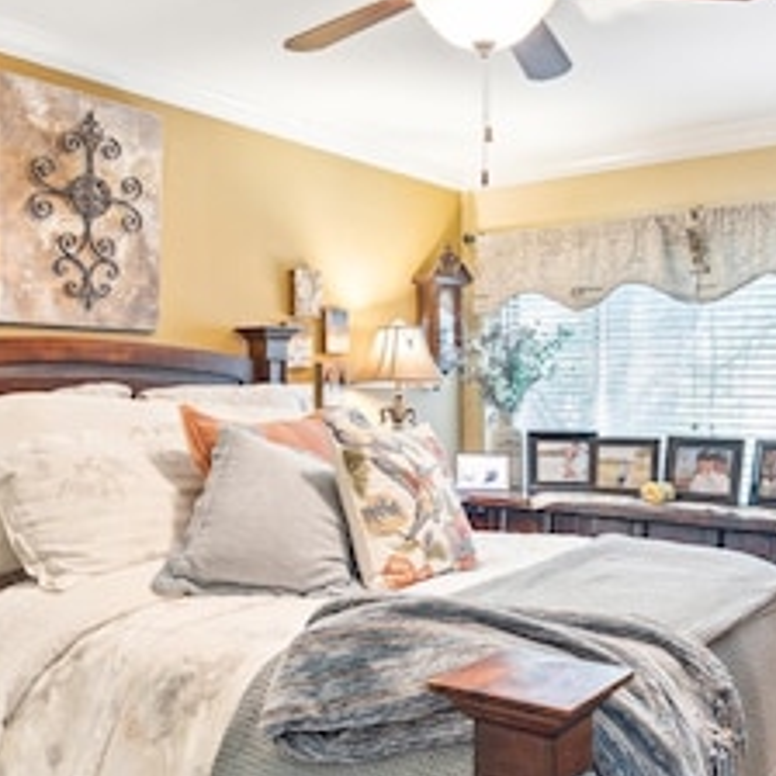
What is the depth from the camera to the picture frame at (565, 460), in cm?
455.5
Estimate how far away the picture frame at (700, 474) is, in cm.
419.5
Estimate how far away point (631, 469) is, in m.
4.39
